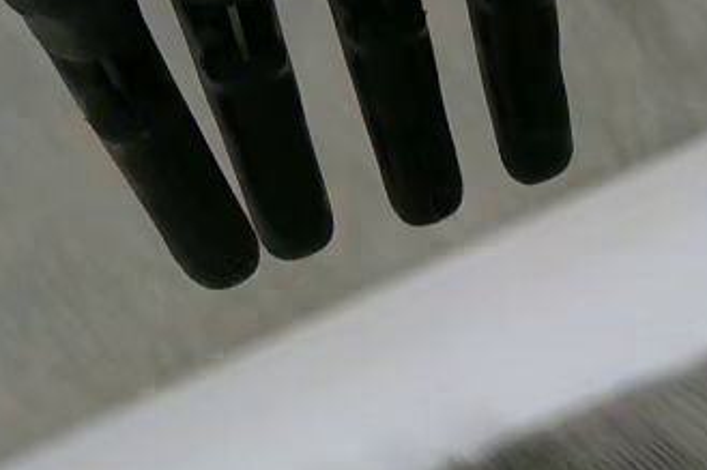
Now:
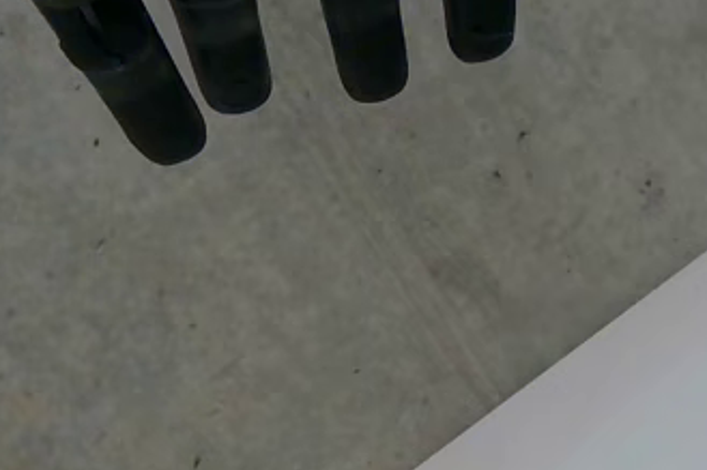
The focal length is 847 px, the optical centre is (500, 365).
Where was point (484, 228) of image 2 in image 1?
out of view
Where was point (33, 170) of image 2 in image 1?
out of view
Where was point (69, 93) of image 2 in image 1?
out of view
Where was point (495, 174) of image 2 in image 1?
out of view
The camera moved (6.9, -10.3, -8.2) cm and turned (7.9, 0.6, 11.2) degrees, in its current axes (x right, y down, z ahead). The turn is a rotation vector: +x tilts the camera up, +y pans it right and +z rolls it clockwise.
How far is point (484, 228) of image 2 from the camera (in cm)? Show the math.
In image 1: out of view, so can't triangulate
Estimated depth ≈ 66.5 cm
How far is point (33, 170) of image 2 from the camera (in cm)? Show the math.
In image 1: out of view, so can't triangulate
Estimated depth ≈ 55.4 cm
